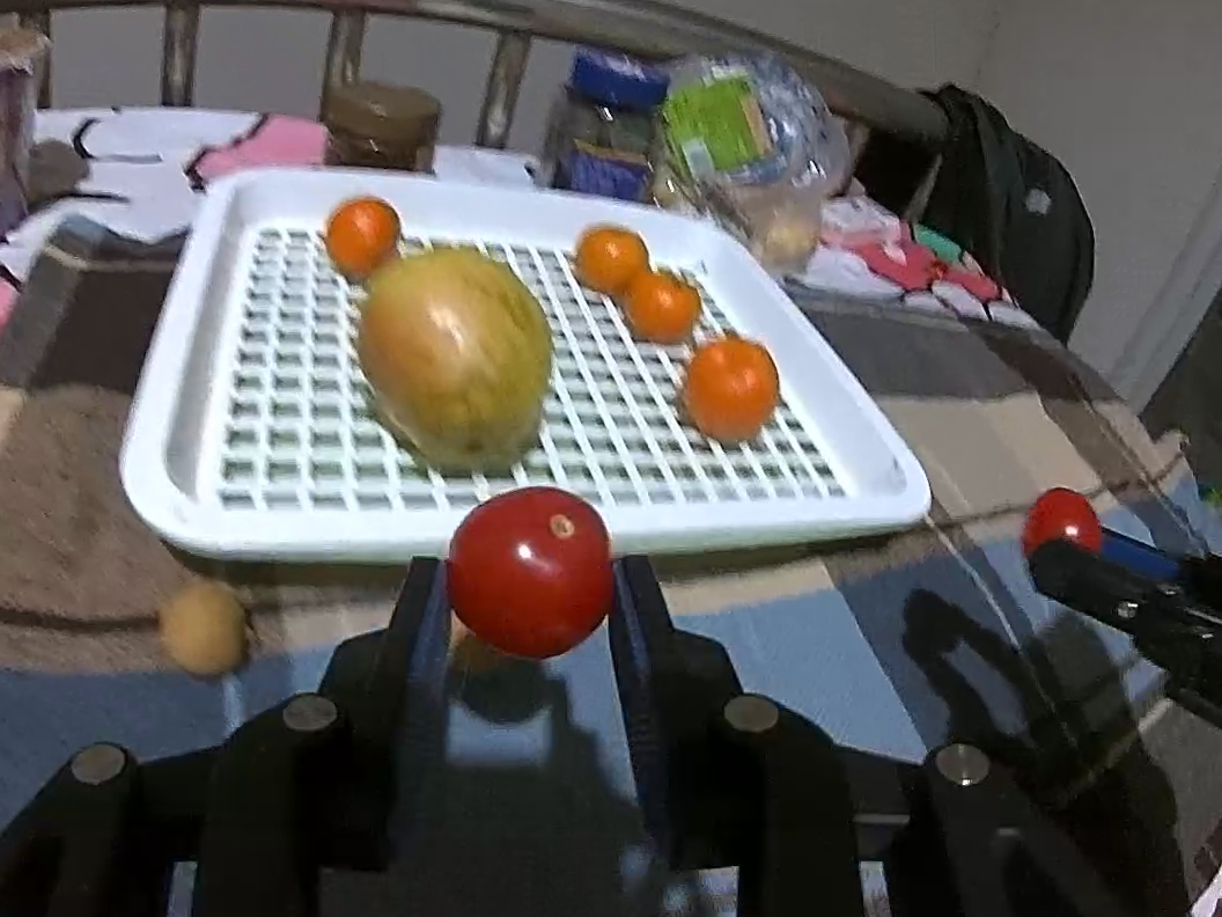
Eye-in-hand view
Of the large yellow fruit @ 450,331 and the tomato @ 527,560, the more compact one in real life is the tomato.
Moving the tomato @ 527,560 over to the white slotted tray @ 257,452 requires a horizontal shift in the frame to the left.
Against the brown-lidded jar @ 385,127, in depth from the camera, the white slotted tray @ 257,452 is closer.
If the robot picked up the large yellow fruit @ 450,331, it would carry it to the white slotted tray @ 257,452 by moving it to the left in the frame.
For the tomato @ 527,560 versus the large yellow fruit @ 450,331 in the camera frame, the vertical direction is down.
